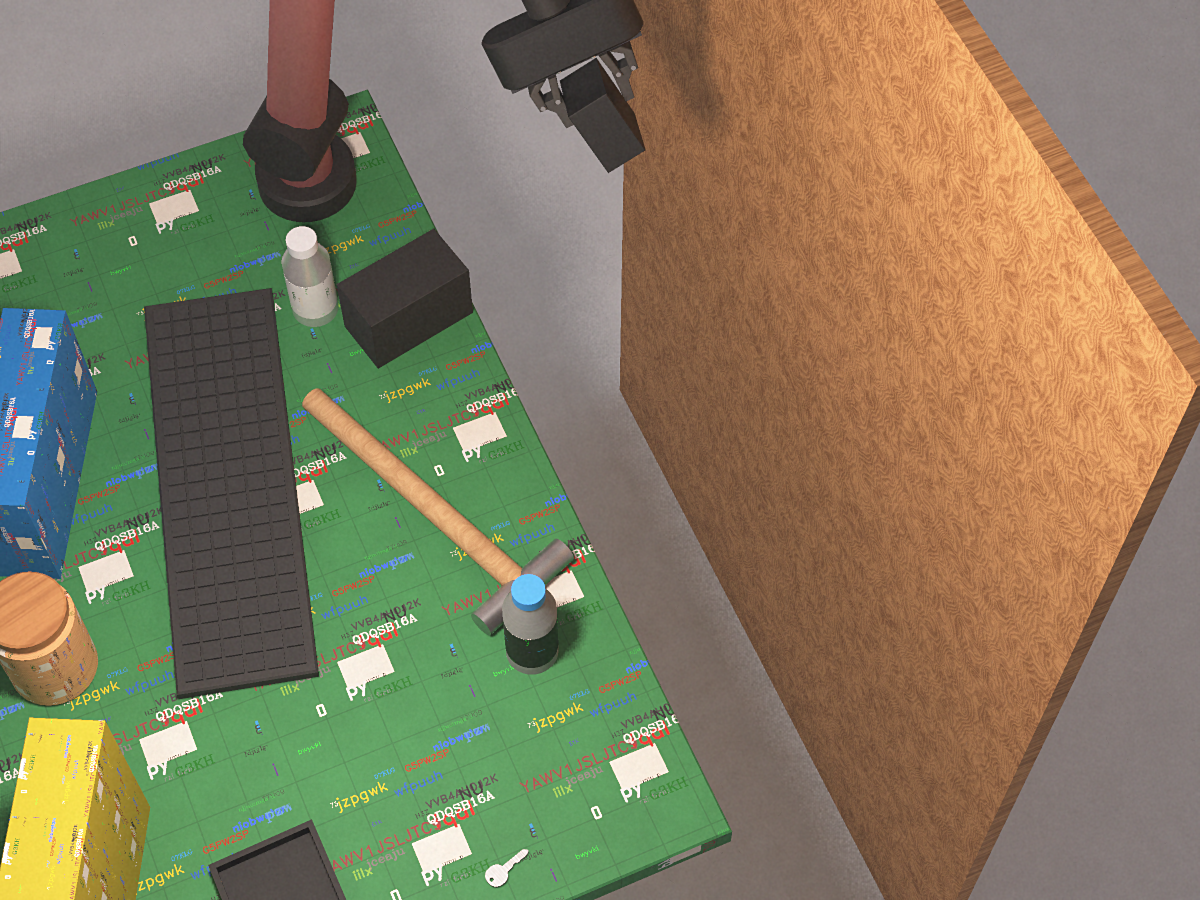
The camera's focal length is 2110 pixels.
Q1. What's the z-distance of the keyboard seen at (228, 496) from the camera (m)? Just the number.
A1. 2.03

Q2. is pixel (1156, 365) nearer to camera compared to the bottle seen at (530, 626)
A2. yep

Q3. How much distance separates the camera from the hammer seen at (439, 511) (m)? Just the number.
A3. 2.01

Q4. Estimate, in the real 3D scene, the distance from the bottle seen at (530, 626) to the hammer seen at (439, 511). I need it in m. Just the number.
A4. 0.19

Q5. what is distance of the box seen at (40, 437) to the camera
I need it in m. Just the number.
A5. 1.92

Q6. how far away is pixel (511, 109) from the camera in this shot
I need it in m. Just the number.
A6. 3.37

